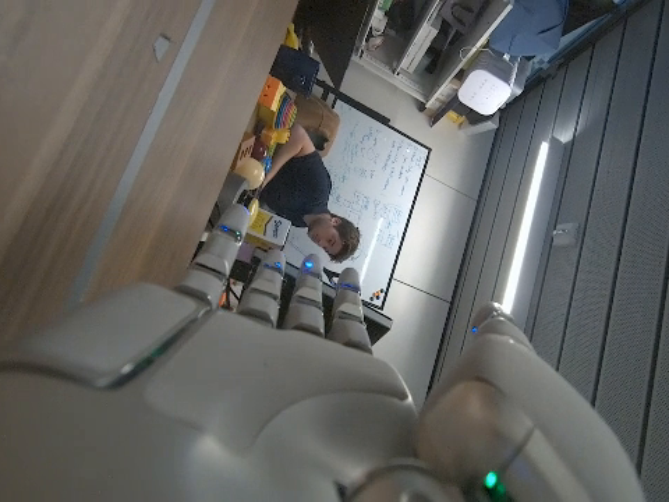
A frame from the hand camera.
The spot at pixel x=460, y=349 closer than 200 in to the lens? yep
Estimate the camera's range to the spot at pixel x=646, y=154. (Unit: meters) The depth is 1.298 m.
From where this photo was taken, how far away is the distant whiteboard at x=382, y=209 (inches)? Somewhere near 82.0 in.
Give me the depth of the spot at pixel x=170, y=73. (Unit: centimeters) Somewhere near 26.4 cm.
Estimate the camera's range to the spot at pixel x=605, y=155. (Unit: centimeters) Approximately 149.0 cm.
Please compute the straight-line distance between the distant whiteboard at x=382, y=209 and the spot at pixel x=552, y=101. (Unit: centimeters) I'd say 138.8 cm.
